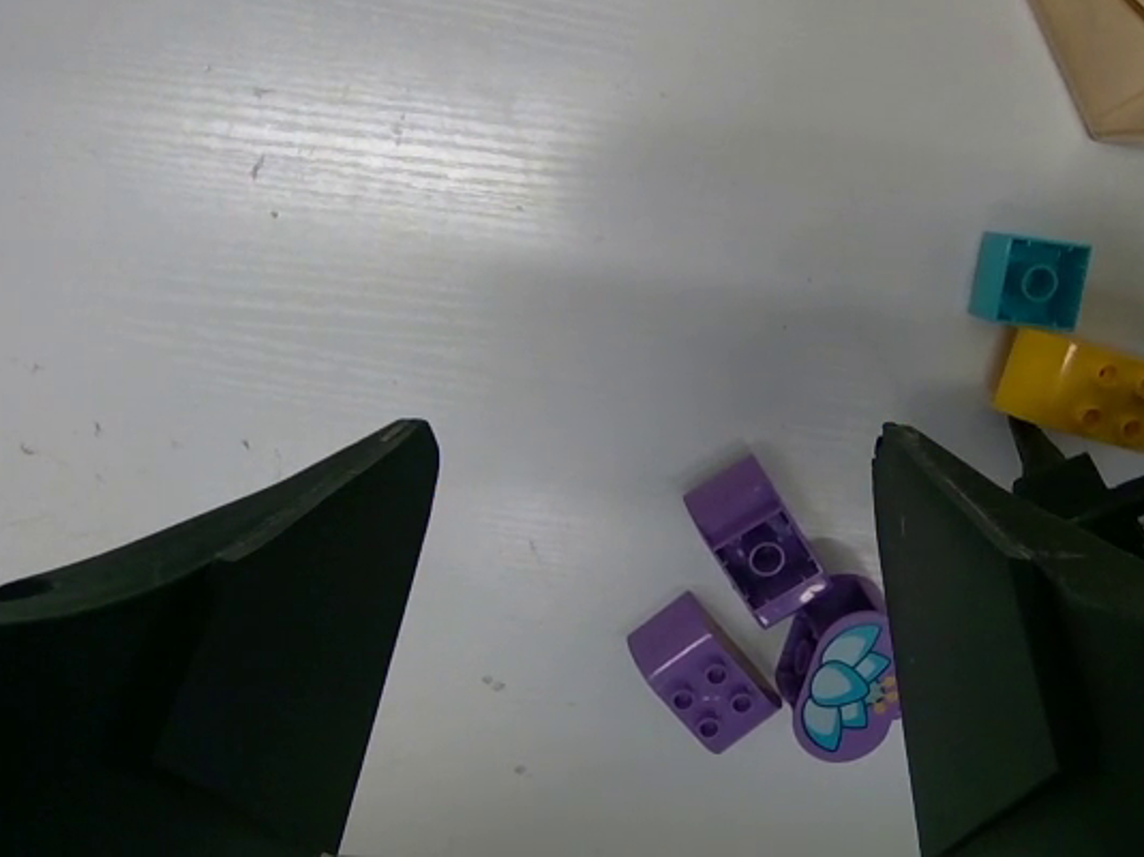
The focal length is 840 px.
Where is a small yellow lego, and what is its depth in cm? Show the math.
Position in the image: (1063, 384)
Opposite edges: (1073, 434), (1100, 348)
Size in pixels = √((1100 - 1073)² + (434 - 348)²) = 90 px
Real size ≈ 3.1 cm
Depth = focal length · real size / size in pixels = 840 · 3.1 / 90 = 28.9 cm
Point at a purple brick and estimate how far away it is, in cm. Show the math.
Position in the image: (686, 658)
Opposite edges: (651, 617), (747, 732)
Size in pixels = √((747 - 651)² + (732 - 617)²) = 150 px
Real size ≈ 5.8 cm
Depth = focal length · real size / size in pixels = 840 · 5.8 / 150 = 32.5 cm
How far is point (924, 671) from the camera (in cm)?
11.0
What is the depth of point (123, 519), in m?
0.30
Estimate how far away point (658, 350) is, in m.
0.31
